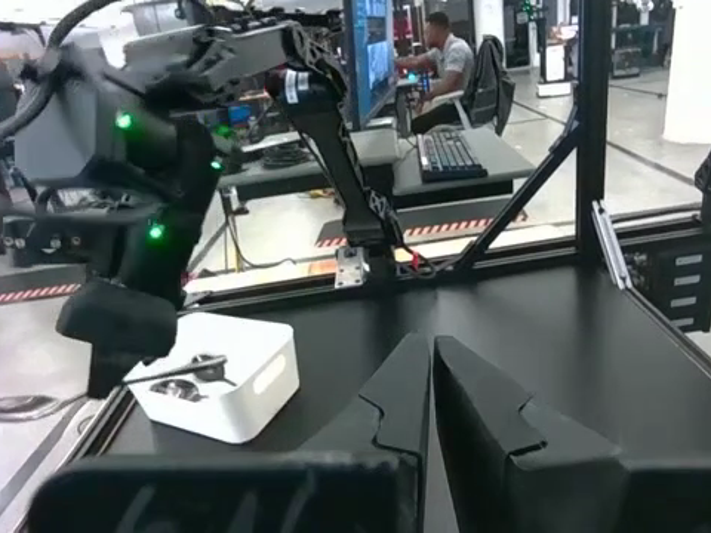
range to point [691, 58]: 352.7 centimeters
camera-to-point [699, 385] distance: 50.4 centimeters
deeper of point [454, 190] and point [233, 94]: point [454, 190]
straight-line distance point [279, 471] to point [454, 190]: 115.1 centimeters
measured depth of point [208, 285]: 95.9 centimeters
